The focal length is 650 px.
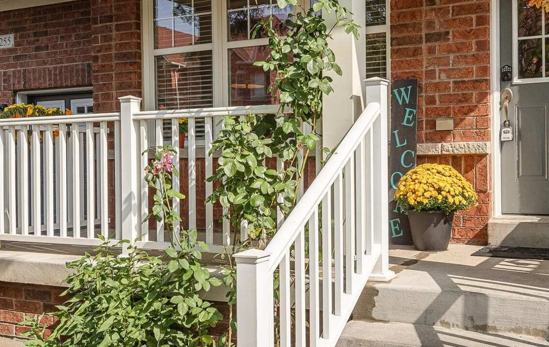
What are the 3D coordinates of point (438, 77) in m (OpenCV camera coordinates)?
(1.21, -0.71, 4.71)

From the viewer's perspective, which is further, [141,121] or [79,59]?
[79,59]

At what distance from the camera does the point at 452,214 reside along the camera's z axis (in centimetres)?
434

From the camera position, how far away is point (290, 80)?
324 centimetres

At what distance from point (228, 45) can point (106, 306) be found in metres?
2.94

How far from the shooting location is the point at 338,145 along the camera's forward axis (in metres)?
3.47

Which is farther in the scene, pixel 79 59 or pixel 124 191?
pixel 79 59

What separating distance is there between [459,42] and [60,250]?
10.6ft

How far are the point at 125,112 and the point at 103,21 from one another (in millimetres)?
2453

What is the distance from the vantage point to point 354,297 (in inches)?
124

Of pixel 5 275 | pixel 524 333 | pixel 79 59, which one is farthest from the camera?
pixel 79 59

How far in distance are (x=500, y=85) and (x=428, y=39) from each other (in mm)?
630

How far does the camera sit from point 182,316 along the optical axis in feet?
10.6

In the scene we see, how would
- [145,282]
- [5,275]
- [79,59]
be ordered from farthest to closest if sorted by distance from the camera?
[79,59]
[5,275]
[145,282]

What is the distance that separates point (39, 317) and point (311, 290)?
238 cm

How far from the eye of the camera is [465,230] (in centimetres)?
463

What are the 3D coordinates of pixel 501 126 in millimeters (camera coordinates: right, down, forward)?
(1632, -339, 4556)

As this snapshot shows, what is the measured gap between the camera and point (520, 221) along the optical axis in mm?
4388

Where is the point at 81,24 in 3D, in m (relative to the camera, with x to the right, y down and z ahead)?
(-1.97, -1.53, 6.76)

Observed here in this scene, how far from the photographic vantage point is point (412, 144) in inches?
186

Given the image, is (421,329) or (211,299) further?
(211,299)

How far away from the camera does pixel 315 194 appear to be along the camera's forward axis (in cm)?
276
